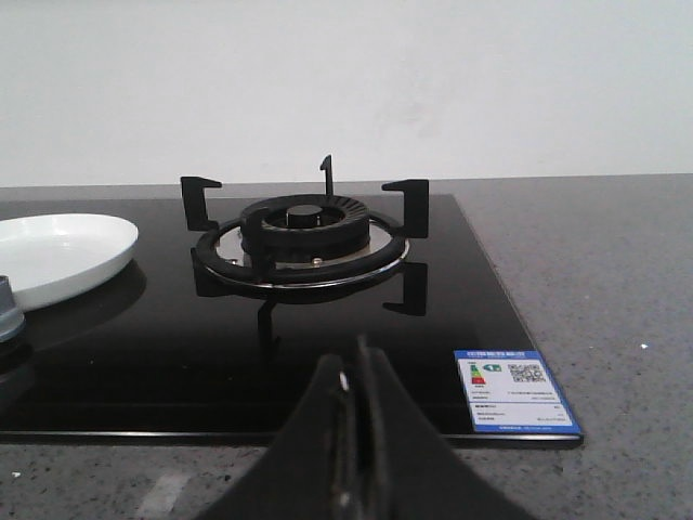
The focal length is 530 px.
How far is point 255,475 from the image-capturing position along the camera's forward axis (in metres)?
0.07

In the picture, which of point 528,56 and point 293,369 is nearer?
point 293,369

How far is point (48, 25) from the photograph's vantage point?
66.1cm

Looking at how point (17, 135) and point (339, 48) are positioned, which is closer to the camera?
point (339, 48)

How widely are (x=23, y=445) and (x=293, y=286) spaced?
0.18m

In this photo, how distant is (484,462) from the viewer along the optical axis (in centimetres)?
22.7

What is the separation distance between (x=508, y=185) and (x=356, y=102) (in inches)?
8.52

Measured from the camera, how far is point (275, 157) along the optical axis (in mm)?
711

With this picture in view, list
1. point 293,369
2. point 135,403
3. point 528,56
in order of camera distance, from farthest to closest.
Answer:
point 528,56 > point 293,369 > point 135,403

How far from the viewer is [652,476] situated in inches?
8.60

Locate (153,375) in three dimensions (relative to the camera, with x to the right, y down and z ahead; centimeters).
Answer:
(-10.2, 6.9, 28.8)

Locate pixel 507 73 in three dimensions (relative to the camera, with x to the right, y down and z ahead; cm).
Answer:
(20.1, -21.3, 65.7)

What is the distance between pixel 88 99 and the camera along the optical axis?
0.69m

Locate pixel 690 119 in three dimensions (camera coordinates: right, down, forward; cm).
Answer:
(42.9, -15.8, 66.5)

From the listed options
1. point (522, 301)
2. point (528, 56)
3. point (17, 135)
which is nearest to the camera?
point (522, 301)

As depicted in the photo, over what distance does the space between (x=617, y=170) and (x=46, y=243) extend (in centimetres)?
66.1

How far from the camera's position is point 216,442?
24.2 cm

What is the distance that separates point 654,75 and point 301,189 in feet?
1.48

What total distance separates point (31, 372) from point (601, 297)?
14.08 inches

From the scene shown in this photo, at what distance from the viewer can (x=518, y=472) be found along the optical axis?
0.727 ft

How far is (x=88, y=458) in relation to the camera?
0.775 ft

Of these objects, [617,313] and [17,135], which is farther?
[17,135]

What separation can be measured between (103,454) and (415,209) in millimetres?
280
